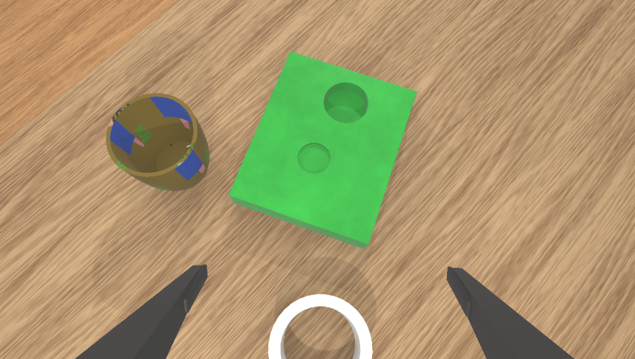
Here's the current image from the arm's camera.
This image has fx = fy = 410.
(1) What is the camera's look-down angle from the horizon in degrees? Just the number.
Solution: 73
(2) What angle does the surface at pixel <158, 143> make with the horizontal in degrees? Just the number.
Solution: 75
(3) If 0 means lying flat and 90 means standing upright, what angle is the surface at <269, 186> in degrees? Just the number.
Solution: 0
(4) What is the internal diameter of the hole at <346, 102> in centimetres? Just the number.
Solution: 5.2
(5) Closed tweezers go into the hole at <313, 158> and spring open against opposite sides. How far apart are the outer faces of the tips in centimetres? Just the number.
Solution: 3.6
